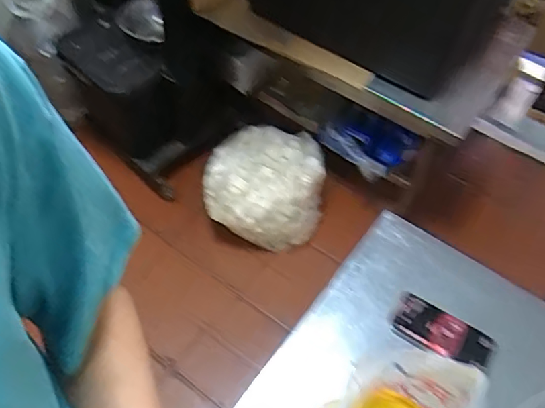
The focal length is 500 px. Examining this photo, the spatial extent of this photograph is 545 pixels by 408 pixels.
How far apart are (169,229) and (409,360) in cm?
131.2

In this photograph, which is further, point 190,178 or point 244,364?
point 190,178

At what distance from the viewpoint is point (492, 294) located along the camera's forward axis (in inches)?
29.66

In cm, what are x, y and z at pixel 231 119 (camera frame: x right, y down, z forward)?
(-15.4, -32.2, 191.0)

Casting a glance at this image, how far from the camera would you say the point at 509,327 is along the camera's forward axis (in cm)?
72.1

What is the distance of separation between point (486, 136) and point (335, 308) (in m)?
1.92

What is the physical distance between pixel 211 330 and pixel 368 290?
908 millimetres

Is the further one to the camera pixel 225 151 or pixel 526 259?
pixel 526 259

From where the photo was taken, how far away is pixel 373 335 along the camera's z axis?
73.2cm

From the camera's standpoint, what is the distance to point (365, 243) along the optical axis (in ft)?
2.73

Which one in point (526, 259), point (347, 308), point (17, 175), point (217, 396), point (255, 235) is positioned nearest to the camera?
point (17, 175)

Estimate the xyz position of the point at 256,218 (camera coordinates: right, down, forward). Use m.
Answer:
(-0.050, 0.046, 1.603)

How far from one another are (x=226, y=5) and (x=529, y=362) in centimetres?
144.4

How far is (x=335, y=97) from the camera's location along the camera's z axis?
1719mm

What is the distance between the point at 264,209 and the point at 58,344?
1246 millimetres

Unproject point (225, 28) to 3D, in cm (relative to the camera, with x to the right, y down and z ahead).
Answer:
(-15.9, -59.8, 171.4)

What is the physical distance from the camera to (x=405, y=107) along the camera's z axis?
147.4cm

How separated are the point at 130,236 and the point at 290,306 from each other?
1224mm

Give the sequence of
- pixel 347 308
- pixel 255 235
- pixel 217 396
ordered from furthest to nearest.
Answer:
1. pixel 255 235
2. pixel 217 396
3. pixel 347 308

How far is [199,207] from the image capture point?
6.149ft

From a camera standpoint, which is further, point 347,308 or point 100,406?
point 347,308

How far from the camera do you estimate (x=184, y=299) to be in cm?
162.6

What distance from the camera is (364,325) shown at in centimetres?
74.4
